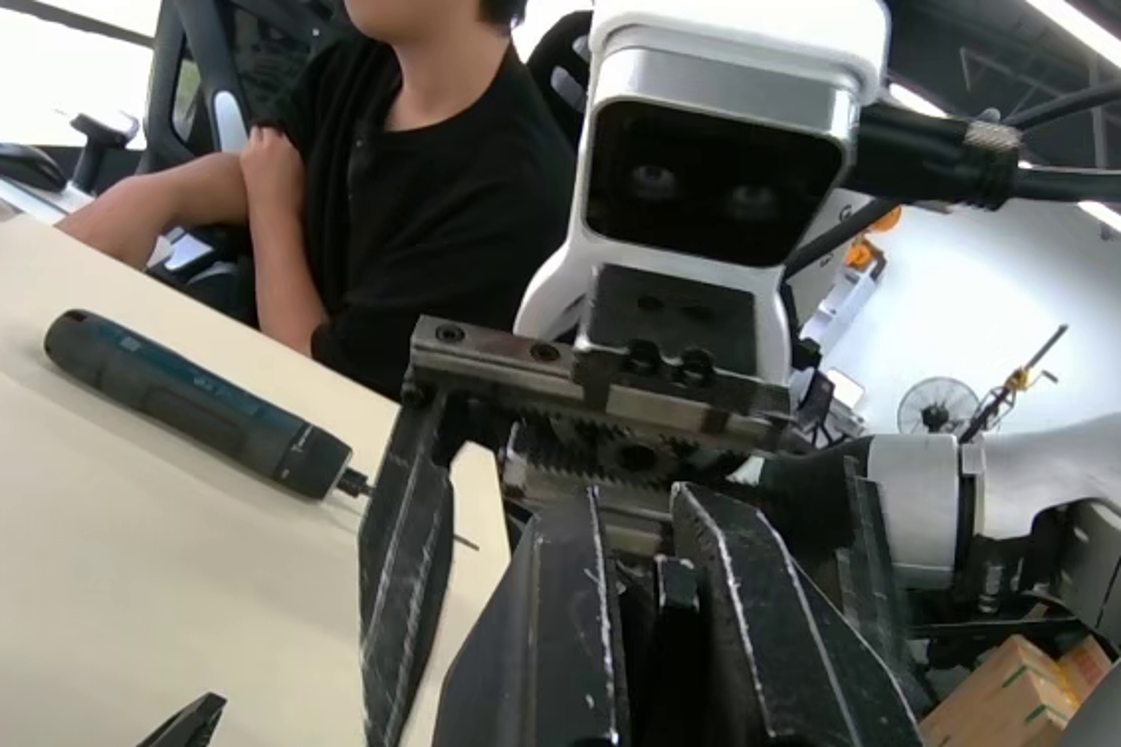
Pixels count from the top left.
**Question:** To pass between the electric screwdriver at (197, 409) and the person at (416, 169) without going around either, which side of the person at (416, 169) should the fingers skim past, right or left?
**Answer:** Left.

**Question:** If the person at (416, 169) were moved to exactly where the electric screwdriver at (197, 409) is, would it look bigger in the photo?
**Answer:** Yes.

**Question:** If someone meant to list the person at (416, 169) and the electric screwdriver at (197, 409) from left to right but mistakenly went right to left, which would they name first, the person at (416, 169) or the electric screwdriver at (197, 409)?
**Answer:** The person.

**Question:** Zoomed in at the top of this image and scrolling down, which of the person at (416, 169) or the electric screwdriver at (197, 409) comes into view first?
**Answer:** The person.

